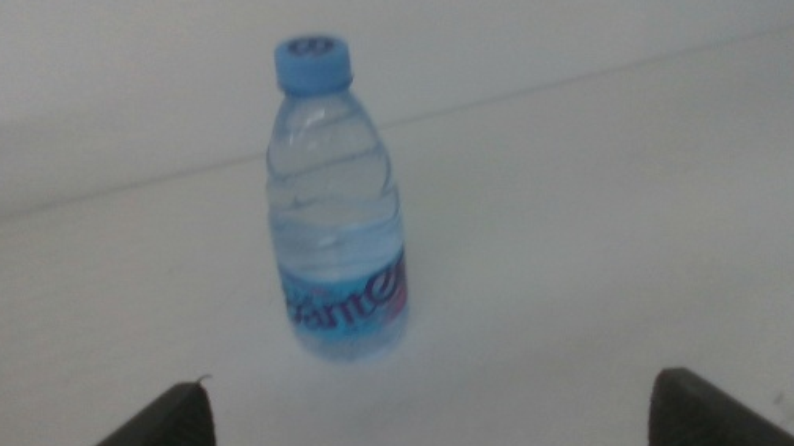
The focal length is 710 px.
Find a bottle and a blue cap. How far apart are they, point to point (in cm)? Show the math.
Bottle: at (333, 189), depth ~ 32.4 cm
Blue cap: at (311, 55), depth ~ 29.4 cm
Difference across the image ~ 5.3 cm
Depth difference = 32.4 - 29.4 = 3.0 cm
Straight-line distance = sqrt(difference across the image**2 + depth difference**2) = sqrt(5.3**2 + 3.0**2) = 6.1 cm
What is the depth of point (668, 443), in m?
0.110
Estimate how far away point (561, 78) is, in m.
0.649
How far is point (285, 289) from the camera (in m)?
0.359
